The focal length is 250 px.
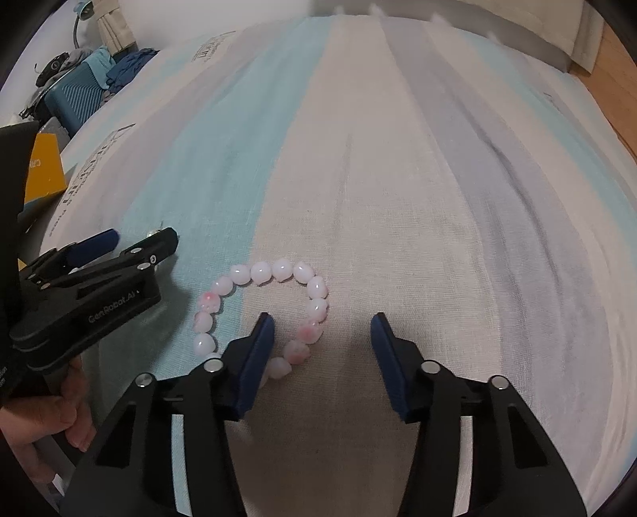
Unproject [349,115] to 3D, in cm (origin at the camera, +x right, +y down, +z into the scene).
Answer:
(2.4, -14.7, 22.0)

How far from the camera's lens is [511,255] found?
5.28 inches

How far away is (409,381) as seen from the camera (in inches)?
2.74

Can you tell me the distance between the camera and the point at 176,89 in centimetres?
35.0

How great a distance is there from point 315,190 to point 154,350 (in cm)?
15.1

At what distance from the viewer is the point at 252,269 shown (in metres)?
0.132

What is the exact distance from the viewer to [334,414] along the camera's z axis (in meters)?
0.100

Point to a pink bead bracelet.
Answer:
[282, 269]

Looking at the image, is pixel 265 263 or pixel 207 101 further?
pixel 207 101

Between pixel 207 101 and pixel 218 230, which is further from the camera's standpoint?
pixel 207 101

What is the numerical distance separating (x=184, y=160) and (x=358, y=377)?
9.53 inches

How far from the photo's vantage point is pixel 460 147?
19.2cm

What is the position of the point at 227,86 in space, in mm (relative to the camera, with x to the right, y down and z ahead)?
(-158, -277, 299)

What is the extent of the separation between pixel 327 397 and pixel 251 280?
0.074 metres

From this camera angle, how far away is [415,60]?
33.4 centimetres

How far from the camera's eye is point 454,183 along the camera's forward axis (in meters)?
0.168

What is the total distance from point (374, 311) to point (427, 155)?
145 mm

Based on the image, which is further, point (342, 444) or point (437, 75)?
point (437, 75)
